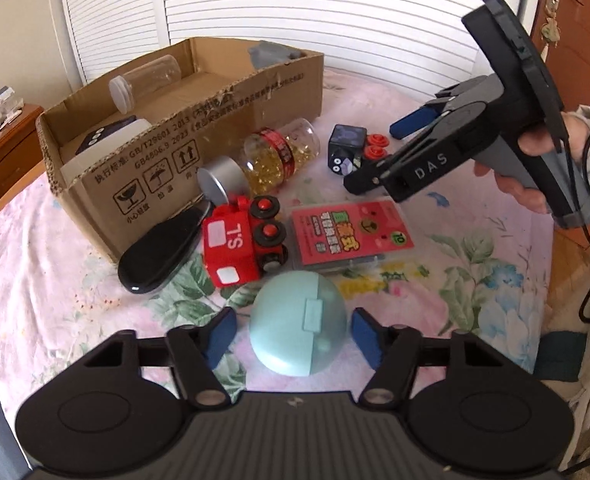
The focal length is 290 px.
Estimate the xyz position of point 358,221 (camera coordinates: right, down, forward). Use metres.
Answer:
(0.044, -0.013, 0.193)

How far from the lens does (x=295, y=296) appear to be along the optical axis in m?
0.140

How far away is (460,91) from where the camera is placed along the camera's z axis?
188 millimetres

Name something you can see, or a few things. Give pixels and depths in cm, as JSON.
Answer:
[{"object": "red toy train", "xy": [241, 244], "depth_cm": 15.9}, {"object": "mint egg-shaped case", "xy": [295, 325], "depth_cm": 13.1}]

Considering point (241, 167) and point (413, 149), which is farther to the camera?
point (241, 167)

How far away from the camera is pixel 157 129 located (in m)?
0.151

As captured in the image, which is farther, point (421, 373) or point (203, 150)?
point (203, 150)

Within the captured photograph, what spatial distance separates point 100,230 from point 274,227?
0.113 meters

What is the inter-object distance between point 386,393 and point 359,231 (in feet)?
0.448

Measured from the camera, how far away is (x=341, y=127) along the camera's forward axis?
0.235 metres

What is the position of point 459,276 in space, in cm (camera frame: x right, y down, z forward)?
(11.7, 2.5, 17.7)

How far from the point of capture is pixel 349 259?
175 millimetres

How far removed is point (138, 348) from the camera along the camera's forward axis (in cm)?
7.8

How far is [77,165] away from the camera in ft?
0.534

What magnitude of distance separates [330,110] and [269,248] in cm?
22.0

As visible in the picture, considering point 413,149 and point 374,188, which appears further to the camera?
point 374,188

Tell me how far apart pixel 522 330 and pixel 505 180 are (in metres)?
0.111

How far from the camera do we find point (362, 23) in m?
0.404
